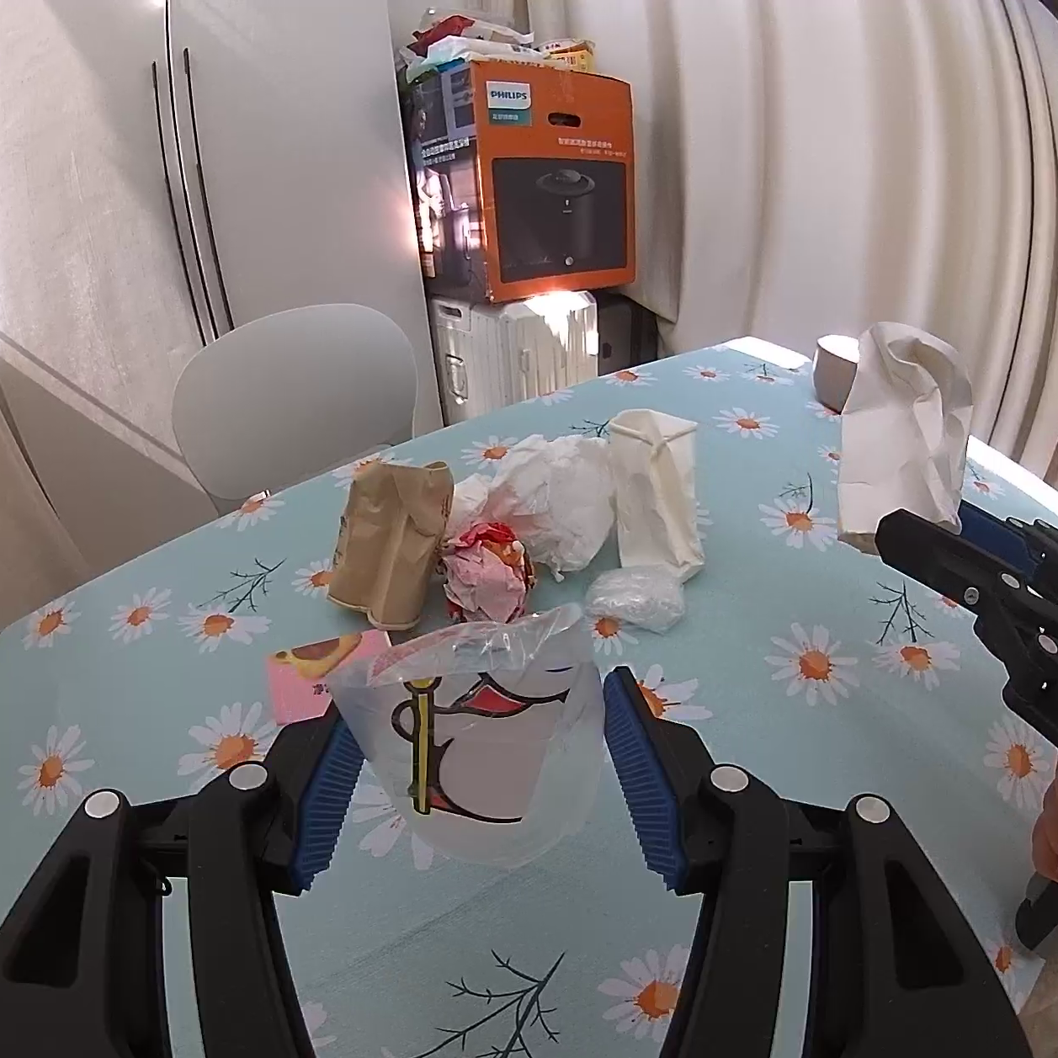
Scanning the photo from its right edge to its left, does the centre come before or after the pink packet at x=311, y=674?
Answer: Before.
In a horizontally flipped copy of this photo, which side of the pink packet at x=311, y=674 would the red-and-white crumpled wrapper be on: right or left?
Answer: Left.
